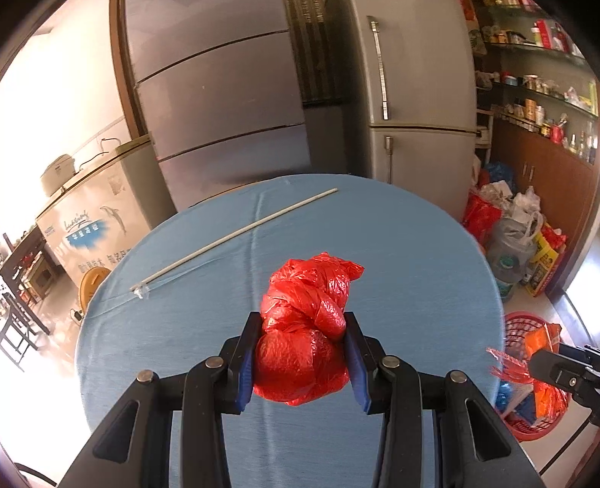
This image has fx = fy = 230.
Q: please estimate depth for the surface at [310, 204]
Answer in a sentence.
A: Along the camera's viewing axis, the surface at [310, 204] is 570 mm out.
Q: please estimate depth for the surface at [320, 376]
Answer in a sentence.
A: Along the camera's viewing axis, the surface at [320, 376] is 91 mm out.
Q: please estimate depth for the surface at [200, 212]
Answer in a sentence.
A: Along the camera's viewing axis, the surface at [200, 212] is 658 mm out.
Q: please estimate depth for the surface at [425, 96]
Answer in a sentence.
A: Along the camera's viewing axis, the surface at [425, 96] is 642 mm out.
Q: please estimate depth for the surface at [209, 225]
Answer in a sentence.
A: Along the camera's viewing axis, the surface at [209, 225] is 575 mm out.
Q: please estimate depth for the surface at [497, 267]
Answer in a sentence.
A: Along the camera's viewing axis, the surface at [497, 267] is 761 mm out.
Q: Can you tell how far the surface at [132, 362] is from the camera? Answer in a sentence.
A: From the look of it, the surface at [132, 362] is 267 mm from the camera.
